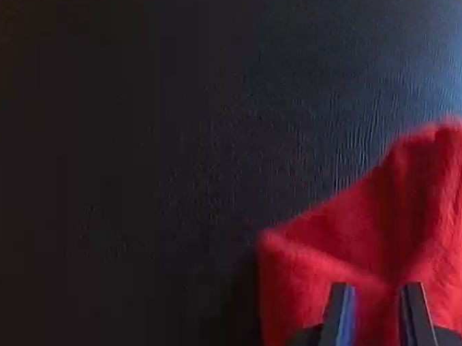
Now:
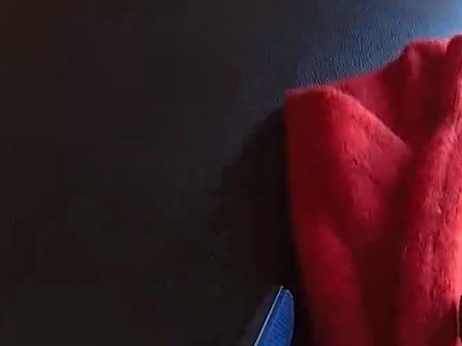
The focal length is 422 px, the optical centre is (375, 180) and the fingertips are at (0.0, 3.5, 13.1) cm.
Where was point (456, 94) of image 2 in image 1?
[438, 208]
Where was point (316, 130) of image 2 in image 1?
[281, 294]
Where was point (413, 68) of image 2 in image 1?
[400, 173]
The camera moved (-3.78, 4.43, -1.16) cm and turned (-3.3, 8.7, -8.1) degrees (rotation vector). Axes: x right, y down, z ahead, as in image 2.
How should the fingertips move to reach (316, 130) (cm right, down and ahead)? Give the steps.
In image 1: (281, 294)
Lens distortion: small
With the camera's turn undone = (281, 294) rotated by (3.3, -8.7, 8.1) degrees = (198, 254)
Parallax in y = 254 - 130 = 124 px
Pixels from centre = 254 - 180 = 74 px
Depth = (focal length × move down - pixels from centre × move ahead) / parallax = (422 × 4.43 - 74 × (-1.16)) / 124 = (1869.46 - (-85.84)) / 124 = 1955.3 / 124 = 15.8 cm
Right of the camera = (x - centre x) × depth / focal length = (316 - 375) × 15.8 / 422 = -2.2 cm
Down from the camera = (y - centre y) × depth / focal length = (130 - 180) × 15.8 / 422 = -1.9 cm
From the fingertips = (right, down, depth) - fingertips = (-2.2, -1.9, 15.8) - (0.0, 3.5, 13.1) = (-2.2, -5.4, 2.7) cm
Between the fingers? no
